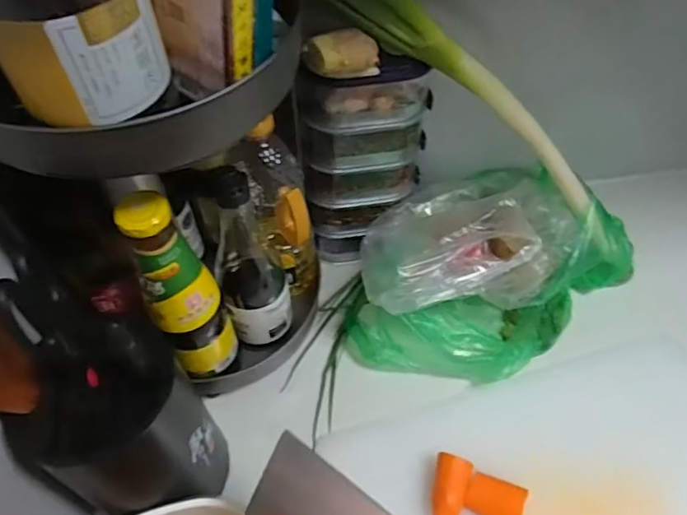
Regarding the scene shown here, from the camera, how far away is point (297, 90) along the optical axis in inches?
21.73

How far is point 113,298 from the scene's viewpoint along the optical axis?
0.523 meters

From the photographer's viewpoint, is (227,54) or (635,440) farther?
(635,440)

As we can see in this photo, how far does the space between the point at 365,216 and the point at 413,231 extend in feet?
0.209

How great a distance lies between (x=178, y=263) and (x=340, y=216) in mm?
292

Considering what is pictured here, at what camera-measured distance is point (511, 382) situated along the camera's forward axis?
0.630 m

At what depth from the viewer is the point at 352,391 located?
0.645 metres

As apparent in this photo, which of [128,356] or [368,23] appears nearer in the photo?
[128,356]

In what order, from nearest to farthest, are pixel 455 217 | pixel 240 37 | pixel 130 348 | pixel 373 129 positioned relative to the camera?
1. pixel 240 37
2. pixel 130 348
3. pixel 373 129
4. pixel 455 217

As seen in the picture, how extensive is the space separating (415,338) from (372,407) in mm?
92

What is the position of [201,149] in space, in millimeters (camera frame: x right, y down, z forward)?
(-97, -74, 383)

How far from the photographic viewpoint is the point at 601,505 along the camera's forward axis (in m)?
0.584

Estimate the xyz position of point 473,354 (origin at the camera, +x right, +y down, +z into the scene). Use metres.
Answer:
(0.148, 0.111, 0.643)

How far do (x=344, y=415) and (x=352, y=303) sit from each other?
134 mm

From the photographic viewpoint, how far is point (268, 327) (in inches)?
23.30

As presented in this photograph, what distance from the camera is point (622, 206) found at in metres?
0.873

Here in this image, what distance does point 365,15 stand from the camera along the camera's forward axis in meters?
0.494

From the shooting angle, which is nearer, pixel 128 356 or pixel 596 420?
pixel 128 356

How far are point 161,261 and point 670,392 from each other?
0.538 m

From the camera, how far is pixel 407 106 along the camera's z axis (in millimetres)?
588

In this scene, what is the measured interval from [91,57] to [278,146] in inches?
10.58

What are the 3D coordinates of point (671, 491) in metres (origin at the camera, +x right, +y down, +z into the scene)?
(0.336, 0.240, 0.576)

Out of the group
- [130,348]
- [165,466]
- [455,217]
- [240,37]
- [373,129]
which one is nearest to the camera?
[240,37]
